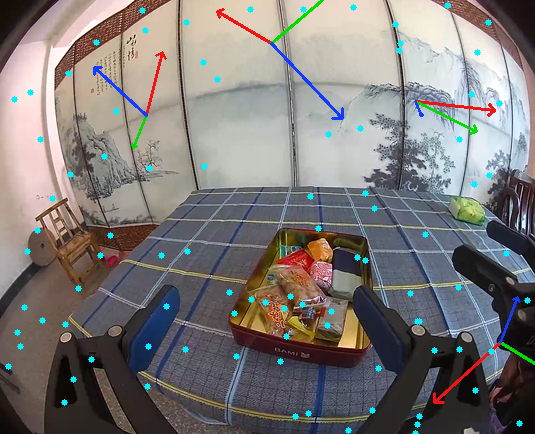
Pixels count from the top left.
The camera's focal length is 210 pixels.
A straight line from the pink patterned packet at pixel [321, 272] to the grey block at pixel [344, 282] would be 4.4 centimetres long.
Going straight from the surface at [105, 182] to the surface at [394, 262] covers 169.9 centimetres.
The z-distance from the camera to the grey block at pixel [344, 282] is 30.3 centimetres.
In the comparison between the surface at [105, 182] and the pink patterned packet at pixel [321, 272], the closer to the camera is the pink patterned packet at pixel [321, 272].
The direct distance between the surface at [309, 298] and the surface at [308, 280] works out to 3.7 centimetres.
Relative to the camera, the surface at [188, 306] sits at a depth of 31.0 centimetres.
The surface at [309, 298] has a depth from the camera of 25.9 centimetres.
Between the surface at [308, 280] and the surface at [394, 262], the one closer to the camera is the surface at [308, 280].
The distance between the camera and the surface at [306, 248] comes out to 41.7 centimetres.
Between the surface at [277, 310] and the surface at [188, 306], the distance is 15.6 centimetres.
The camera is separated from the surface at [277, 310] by 26.3 centimetres.
